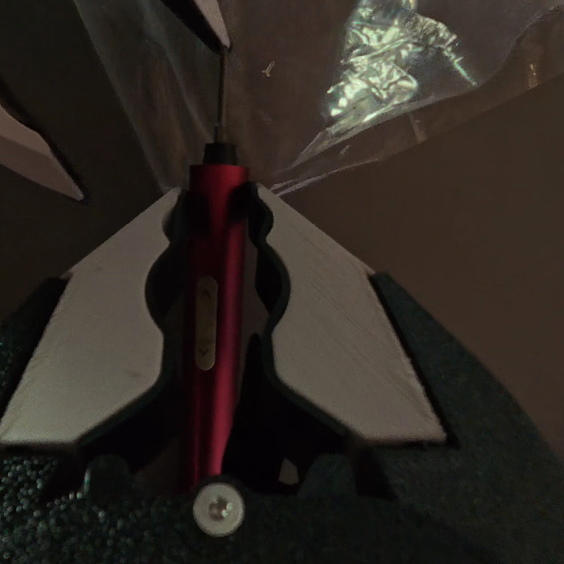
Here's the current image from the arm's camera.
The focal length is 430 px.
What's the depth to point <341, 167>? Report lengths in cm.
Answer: It's roughly 15.1 cm from the lens.
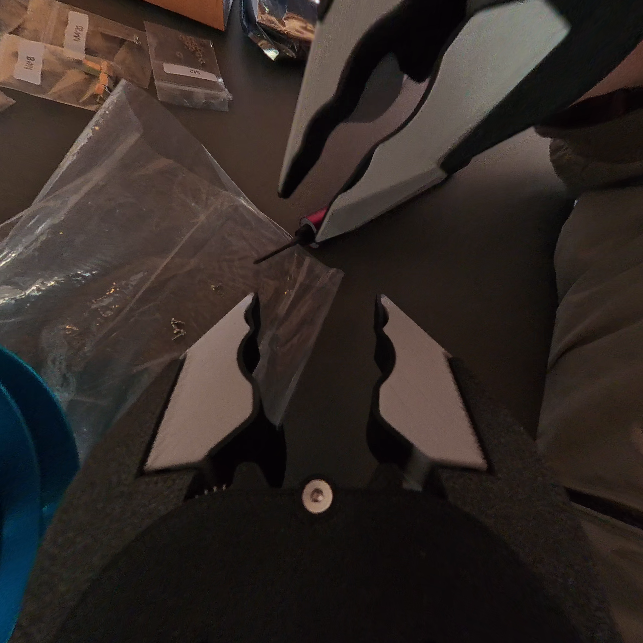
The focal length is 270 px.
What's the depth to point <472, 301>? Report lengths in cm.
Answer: It's roughly 20.1 cm from the lens.
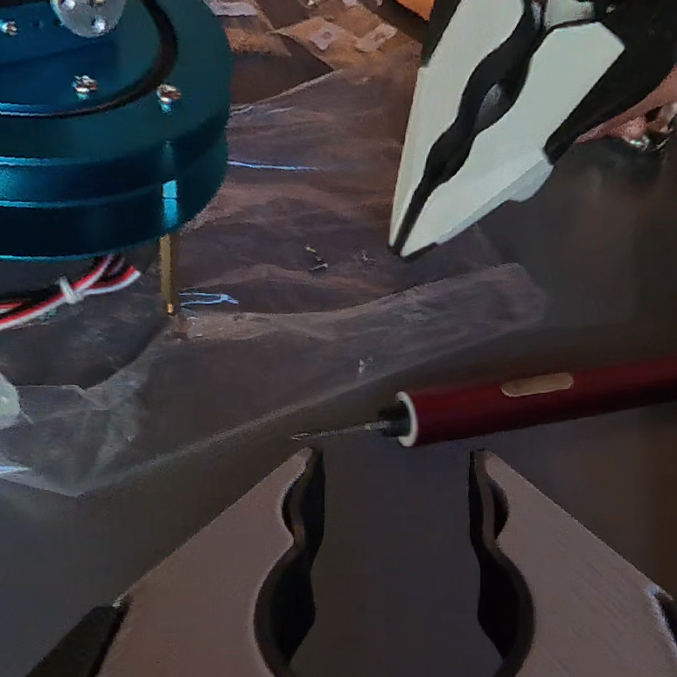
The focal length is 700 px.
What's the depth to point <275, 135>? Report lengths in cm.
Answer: It's roughly 35.2 cm from the lens.
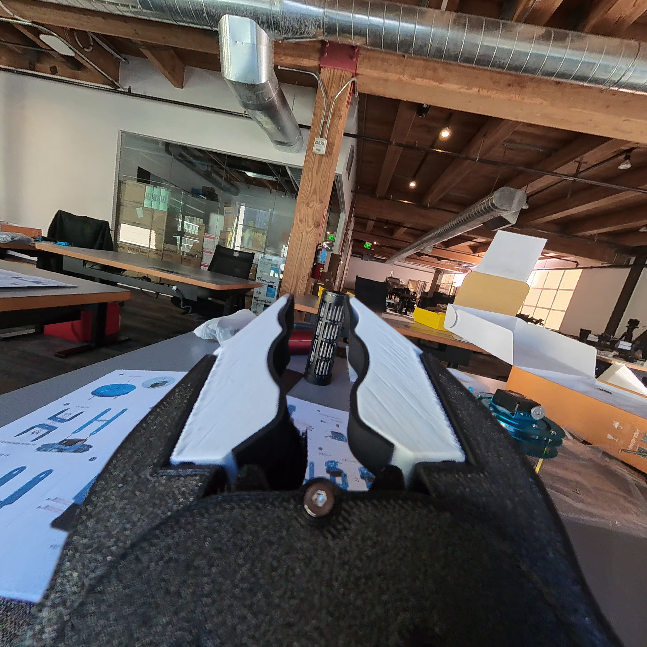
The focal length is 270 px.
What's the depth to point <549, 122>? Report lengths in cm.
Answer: It's roughly 255.7 cm from the lens.
